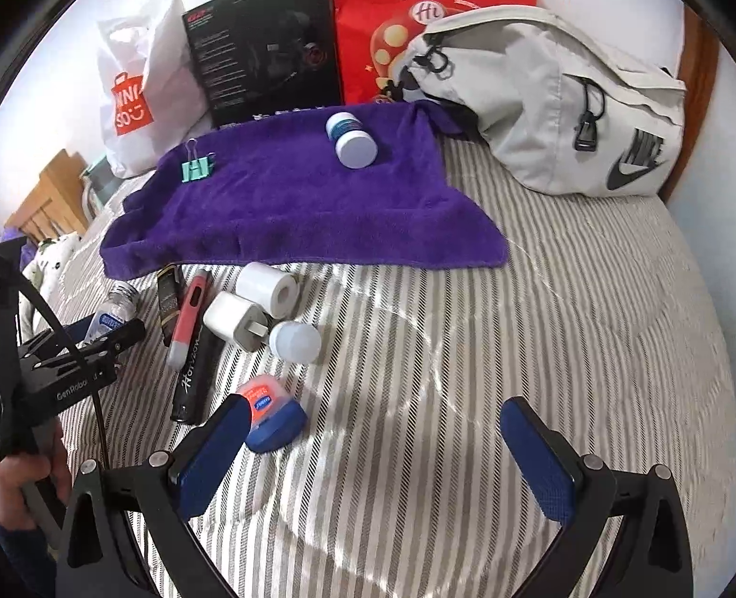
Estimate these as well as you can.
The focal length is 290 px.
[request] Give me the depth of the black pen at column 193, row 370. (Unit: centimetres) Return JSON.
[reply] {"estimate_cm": 15.5}
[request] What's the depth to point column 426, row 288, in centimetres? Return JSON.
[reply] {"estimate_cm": 18.4}
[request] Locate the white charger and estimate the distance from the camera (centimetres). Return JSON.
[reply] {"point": [232, 322], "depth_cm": 15.5}
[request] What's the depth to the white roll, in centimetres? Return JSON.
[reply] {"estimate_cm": 16.3}
